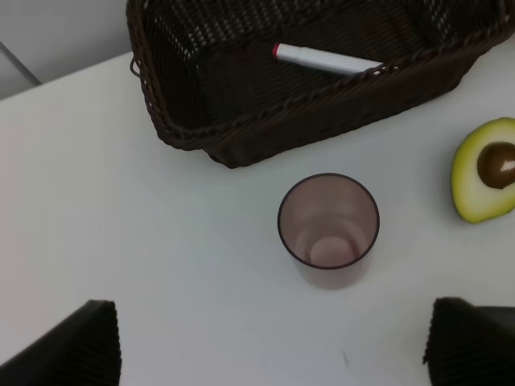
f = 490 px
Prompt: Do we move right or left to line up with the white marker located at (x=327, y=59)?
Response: right

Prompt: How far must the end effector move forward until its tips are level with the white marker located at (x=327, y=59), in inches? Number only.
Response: 15.3

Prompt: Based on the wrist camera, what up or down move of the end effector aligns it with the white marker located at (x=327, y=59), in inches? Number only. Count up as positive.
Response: 0.5

